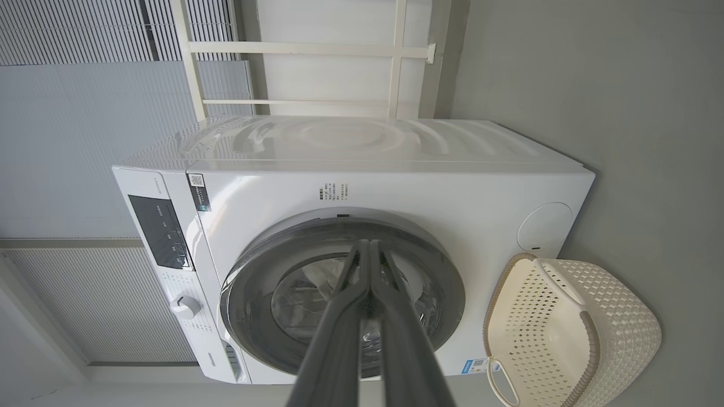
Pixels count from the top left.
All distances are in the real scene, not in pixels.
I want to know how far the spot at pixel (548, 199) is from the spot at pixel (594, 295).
Straight line: 163 millimetres.
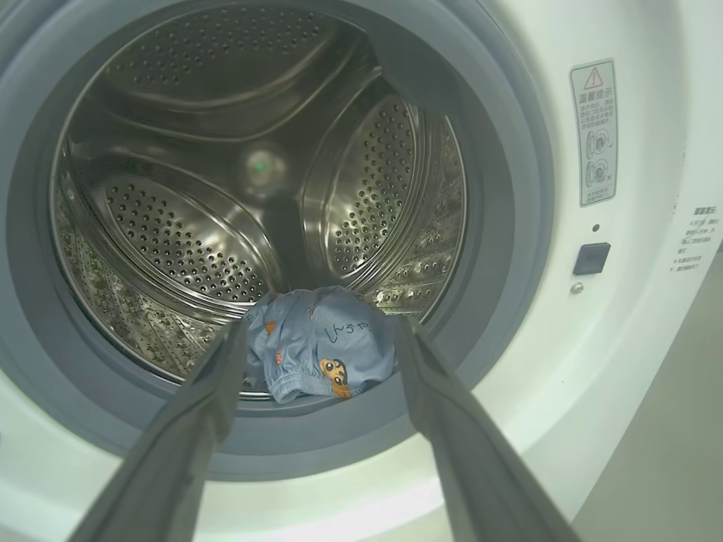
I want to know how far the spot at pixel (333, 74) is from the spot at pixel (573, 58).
Straight line: 328 millimetres.
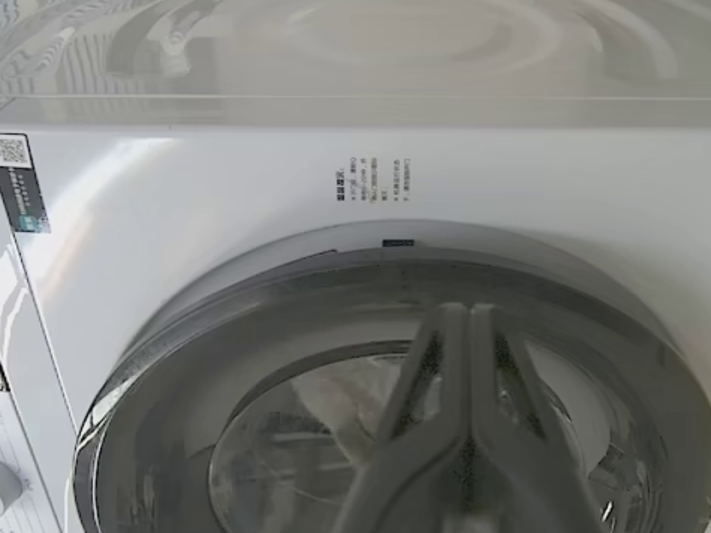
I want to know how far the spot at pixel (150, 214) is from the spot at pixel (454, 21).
Straight line: 301 millimetres.
